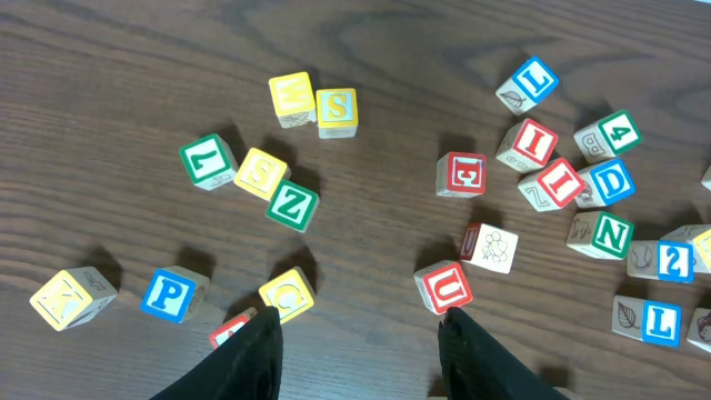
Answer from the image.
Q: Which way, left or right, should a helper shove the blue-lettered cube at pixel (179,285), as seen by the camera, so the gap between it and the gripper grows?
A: left
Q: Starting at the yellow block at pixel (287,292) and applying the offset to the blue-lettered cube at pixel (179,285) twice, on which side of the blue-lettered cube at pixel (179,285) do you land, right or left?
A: left
